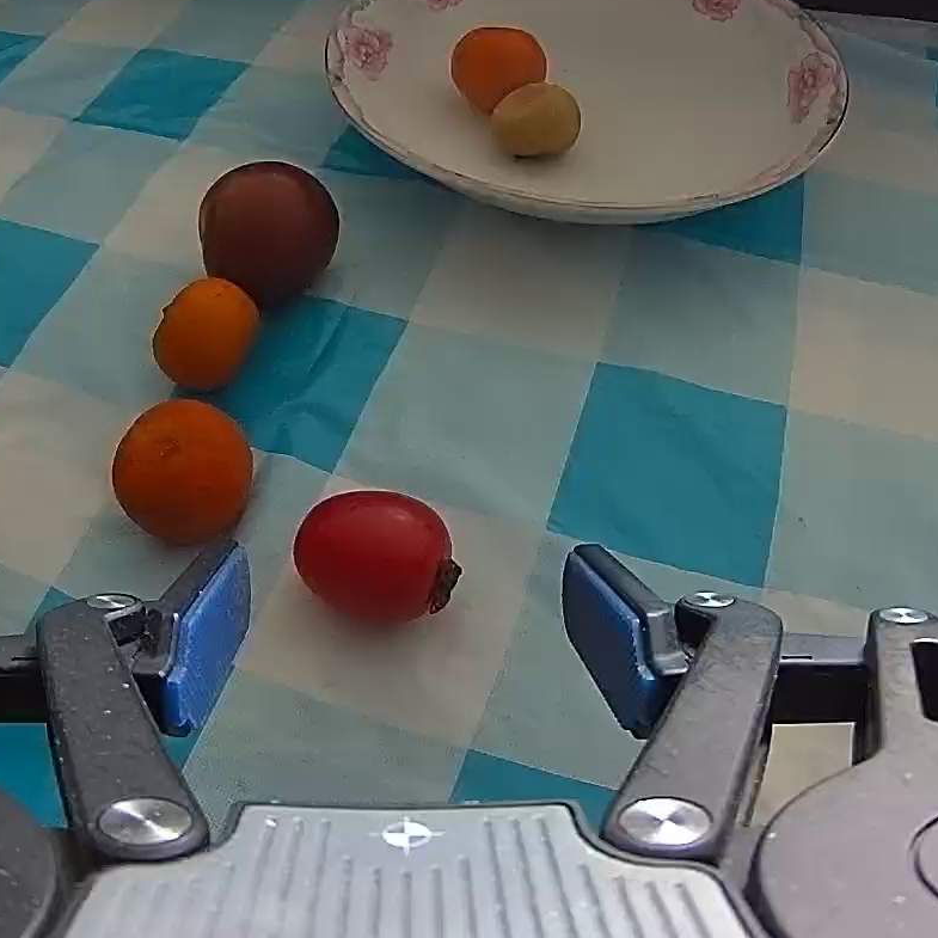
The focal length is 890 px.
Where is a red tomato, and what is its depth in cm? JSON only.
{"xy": [371, 552], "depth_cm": 18.5}
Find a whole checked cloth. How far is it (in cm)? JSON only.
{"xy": [835, 397], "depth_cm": 22.7}
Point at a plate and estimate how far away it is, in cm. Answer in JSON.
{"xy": [709, 89], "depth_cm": 30.9}
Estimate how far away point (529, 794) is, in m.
0.168
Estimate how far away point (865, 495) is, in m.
0.206
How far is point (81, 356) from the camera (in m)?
0.256
